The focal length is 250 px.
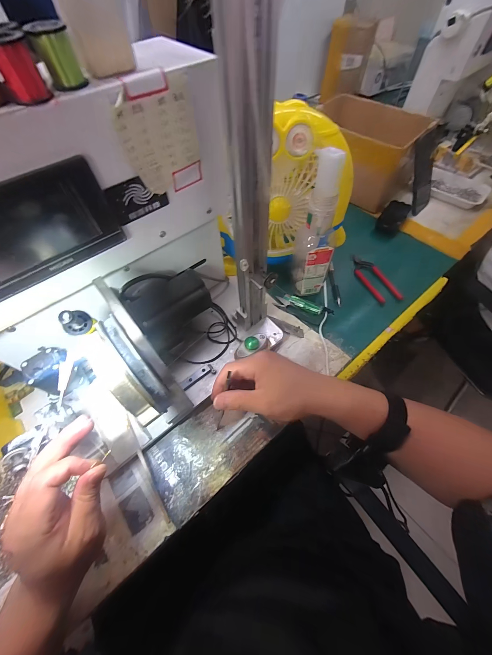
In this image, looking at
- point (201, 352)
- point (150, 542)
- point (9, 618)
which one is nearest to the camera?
point (9, 618)

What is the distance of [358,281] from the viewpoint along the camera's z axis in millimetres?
519

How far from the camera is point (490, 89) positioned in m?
0.610

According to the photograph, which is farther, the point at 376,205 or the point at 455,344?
the point at 455,344

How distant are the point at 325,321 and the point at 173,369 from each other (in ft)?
0.915

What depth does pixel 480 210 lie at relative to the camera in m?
0.619

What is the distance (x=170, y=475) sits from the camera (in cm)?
35.2

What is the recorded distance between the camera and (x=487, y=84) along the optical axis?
61.0cm

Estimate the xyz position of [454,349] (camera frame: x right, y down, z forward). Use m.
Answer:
(0.617, 0.066, 0.752)

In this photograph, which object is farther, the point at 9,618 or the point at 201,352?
the point at 201,352

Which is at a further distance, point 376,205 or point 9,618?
point 376,205

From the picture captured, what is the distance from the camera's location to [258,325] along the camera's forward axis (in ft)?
1.507

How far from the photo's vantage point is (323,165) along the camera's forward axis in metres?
0.333

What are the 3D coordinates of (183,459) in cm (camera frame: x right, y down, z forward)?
(-8.9, 18.9, 36.1)

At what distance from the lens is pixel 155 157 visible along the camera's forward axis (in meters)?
0.243

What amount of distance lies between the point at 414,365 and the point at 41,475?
1170 millimetres

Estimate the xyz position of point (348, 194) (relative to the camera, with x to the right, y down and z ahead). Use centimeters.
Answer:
(17.0, -22.0, 41.9)

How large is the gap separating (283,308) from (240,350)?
14.7 centimetres

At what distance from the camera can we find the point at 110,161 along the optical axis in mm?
224

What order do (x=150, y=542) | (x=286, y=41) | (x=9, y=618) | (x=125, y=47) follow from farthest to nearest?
(x=286, y=41) > (x=150, y=542) > (x=9, y=618) > (x=125, y=47)

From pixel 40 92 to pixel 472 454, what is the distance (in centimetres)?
49.2

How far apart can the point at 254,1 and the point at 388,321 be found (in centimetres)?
44.1

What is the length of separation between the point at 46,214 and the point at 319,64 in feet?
4.186
